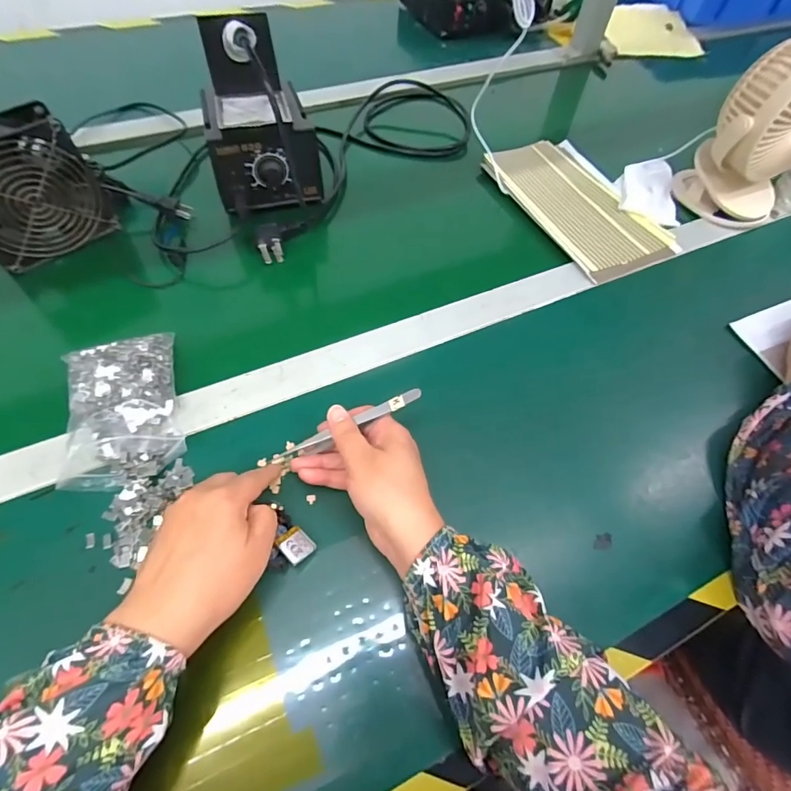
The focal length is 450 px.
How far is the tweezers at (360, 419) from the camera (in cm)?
35.6
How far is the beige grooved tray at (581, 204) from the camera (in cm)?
56.3
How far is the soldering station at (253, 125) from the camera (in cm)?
48.5
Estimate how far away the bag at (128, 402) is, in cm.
37.1
